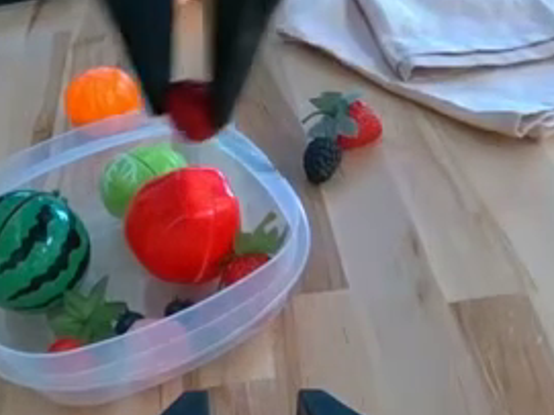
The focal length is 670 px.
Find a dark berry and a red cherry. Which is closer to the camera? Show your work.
Dark berry: pixel (324, 152), depth ≈ 38.5 cm
Red cherry: pixel (189, 90), depth ≈ 25.6 cm
Depths: 25.6 < 38.5
Closer: red cherry
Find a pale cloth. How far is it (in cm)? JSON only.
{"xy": [505, 58], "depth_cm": 44.1}
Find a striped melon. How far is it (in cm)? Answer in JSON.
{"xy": [29, 242], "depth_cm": 30.4}
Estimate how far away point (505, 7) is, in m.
0.483
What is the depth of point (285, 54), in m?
0.505
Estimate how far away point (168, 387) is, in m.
0.306
